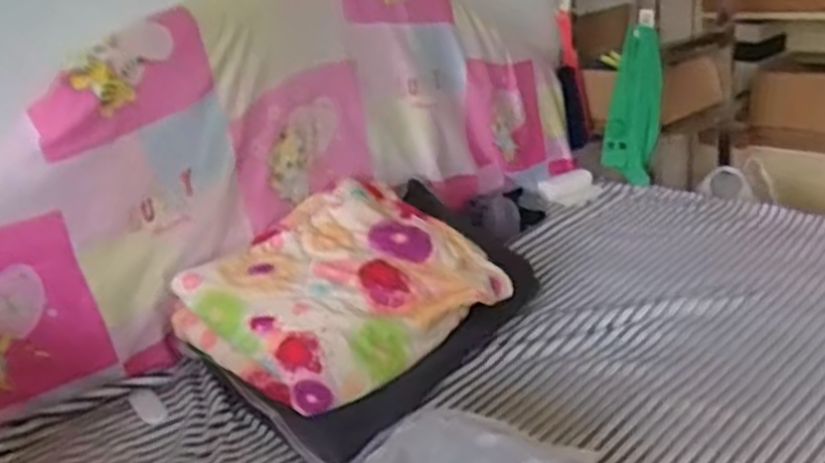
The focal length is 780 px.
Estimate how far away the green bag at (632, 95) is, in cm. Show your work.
Edges: (654, 27), (625, 179)
Real size ≈ 35.5 cm
Apparent size = √((654 - 625)² + (179 - 27)²) = 155 px
Distance = focal length · real size / apparent size = 780 · 35.5 / 155 = 178.6 cm
